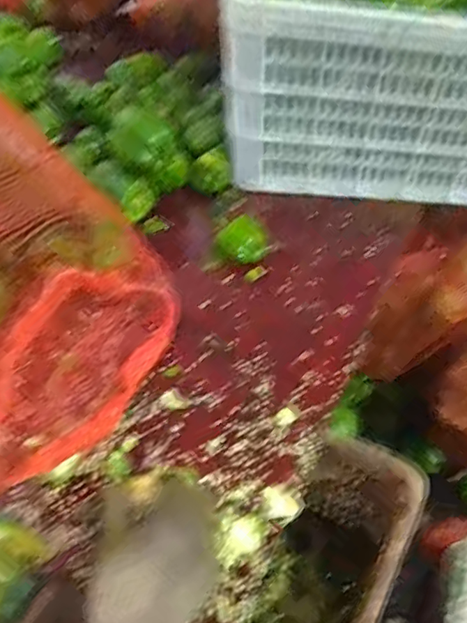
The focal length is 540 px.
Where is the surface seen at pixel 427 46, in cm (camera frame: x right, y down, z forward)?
(25.4, -33.9, 72.5)

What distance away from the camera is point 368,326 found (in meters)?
0.73

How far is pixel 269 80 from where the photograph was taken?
2.586ft

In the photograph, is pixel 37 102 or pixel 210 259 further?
pixel 37 102

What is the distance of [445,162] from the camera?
849 millimetres

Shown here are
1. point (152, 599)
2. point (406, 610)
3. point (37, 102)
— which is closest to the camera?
point (152, 599)

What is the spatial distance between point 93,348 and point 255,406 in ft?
0.72

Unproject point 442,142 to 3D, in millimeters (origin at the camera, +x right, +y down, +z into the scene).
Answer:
(318, -252, 822)

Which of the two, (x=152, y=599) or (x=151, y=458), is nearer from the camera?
(x=152, y=599)

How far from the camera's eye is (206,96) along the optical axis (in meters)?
0.98

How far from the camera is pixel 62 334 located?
71.2cm

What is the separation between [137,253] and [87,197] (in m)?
0.10

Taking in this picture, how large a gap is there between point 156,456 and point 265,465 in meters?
0.12

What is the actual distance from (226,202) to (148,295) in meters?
0.23

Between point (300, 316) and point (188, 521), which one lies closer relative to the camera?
point (188, 521)

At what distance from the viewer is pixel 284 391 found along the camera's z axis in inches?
26.05

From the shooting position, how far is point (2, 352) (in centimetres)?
67.4

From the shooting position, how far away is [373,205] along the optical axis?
2.978ft

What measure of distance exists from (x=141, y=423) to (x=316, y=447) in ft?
0.69

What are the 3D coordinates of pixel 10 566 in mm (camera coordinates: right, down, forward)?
(-199, 230, 481)

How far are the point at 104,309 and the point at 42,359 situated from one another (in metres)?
0.10

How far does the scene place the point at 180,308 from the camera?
740 mm

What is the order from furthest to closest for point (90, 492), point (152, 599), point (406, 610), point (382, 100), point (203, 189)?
point (203, 189)
point (382, 100)
point (406, 610)
point (90, 492)
point (152, 599)
